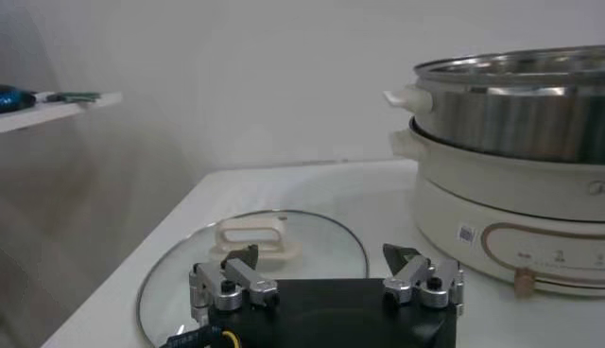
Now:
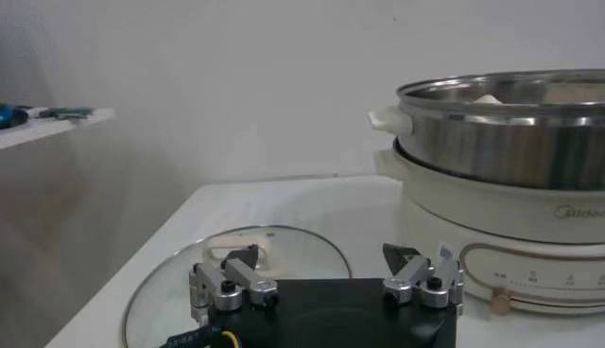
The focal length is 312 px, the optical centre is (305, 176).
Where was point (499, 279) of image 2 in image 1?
[523, 259]
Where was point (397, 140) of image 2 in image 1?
[414, 120]
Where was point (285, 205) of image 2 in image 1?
[296, 190]
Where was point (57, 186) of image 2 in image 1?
[66, 174]
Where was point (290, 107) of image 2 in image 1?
[300, 91]
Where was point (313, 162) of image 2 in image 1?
[323, 147]
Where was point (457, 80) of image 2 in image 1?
[475, 59]
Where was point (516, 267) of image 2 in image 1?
[541, 246]
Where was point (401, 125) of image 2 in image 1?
[420, 101]
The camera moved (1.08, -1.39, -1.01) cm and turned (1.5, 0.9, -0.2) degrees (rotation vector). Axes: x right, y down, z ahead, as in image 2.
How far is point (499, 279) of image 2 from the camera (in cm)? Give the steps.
Same point in image 1: (523, 259)
Lens distortion: small
With the camera's turn undone = (523, 259) rotated by (-1.5, -0.9, 0.2) degrees = (517, 268)
Shift in x = 517 - 499 = 18 px
Pixels from centre = 517 - 305 = 212 px
Depth = (focal length · move right - pixels from centre · move ahead) / shift = (312 · 1.08 - 212 · (-1.01)) / 18 = (336.96 - (-214.12)) / 18 = 551.08 / 18 = 30.6 cm
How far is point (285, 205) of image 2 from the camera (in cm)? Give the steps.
Same point in image 1: (296, 190)
Lens distortion: small
With the camera's turn undone = (296, 190) rotated by (-1.5, -0.9, 0.2) degrees = (291, 198)
Shift in y = 198 - 205 = -7 px, too small to triangulate
Depth by eye ≈ 61.7 cm
